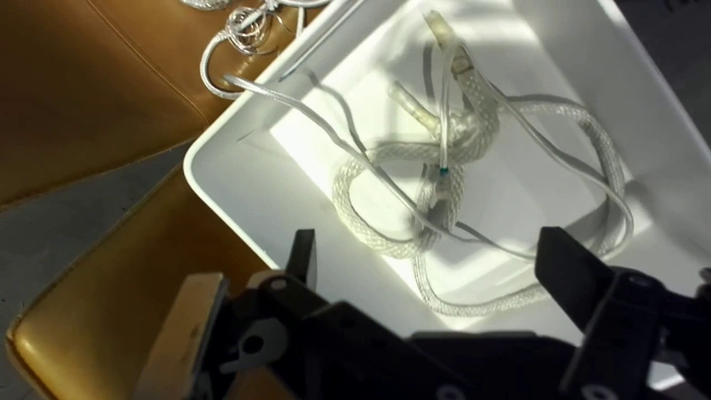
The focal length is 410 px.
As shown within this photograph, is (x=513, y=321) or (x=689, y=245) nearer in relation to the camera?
(x=689, y=245)

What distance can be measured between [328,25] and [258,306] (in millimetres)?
219

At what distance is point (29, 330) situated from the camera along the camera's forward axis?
272mm

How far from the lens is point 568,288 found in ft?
0.450

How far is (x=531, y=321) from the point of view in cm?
46.4

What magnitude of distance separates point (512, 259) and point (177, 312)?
443mm

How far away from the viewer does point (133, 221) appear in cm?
36.9

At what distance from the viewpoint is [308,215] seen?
0.434 meters

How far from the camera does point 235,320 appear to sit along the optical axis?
106 millimetres

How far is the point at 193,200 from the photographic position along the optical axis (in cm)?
41.9

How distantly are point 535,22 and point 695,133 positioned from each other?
17.3 cm

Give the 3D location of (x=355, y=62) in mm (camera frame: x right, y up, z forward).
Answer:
(0, 142, 421)

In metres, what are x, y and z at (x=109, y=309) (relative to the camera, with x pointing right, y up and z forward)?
(-0.190, -0.084, 0.315)

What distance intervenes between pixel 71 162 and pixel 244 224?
0.141 meters

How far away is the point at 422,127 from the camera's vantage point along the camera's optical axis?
432 millimetres

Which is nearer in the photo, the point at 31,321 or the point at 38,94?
the point at 31,321
